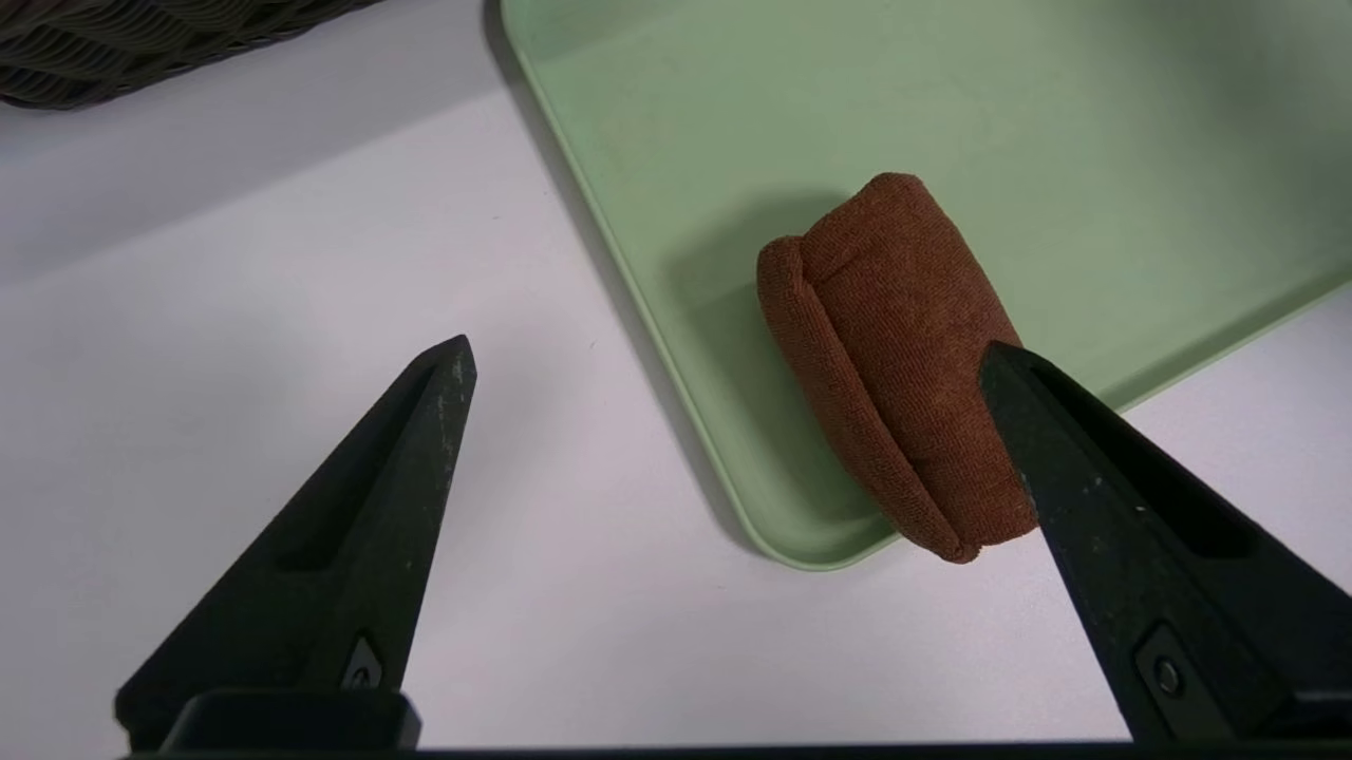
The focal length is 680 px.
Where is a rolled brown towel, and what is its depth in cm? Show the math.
Location: (898, 360)
Edge pixels: (830, 212), (1004, 541)
Apparent size = √((1004 - 830)² + (541 - 212)²) = 372 px
Actual size ≈ 12.0 cm
Distance = focal length · actual size / apparent size = 680 · 12.0 / 372 = 21.9 cm
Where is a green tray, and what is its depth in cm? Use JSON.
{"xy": [845, 106], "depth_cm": 28.6}
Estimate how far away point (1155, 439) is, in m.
0.296
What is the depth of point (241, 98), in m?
0.255
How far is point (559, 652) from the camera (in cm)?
25.6
